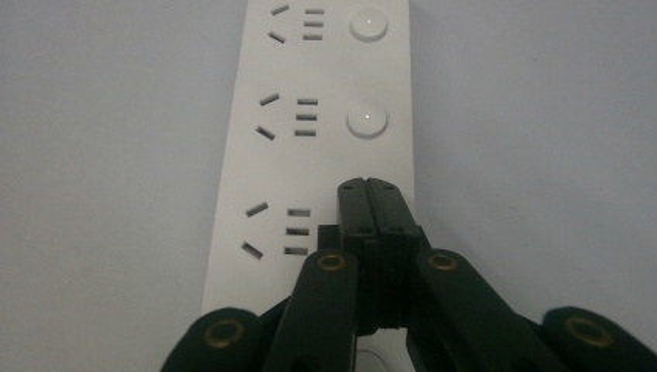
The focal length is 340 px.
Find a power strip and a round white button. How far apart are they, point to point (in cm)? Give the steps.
Power strip: pixel (319, 129), depth ≈ 9.5 cm
Round white button: pixel (368, 20), depth ≈ 12.6 cm
Offset in the image plane ≈ 4.9 cm
Depth offset = 12.6 - 9.5 = 3.1 cm
Straight-line distance = sqrt(offset in the image plane^2 + depth offset^2) = sqrt(4.9^2 + 3.1^2) = 5.8 cm
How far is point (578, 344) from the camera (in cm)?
5.4
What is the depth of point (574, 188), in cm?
14.5
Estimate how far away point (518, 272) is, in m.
0.135
